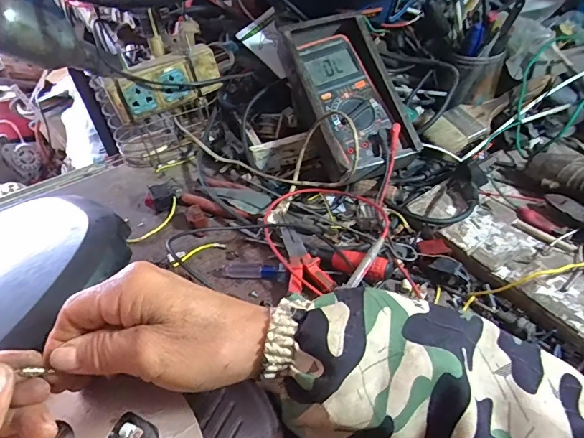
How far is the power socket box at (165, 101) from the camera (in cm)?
50.9
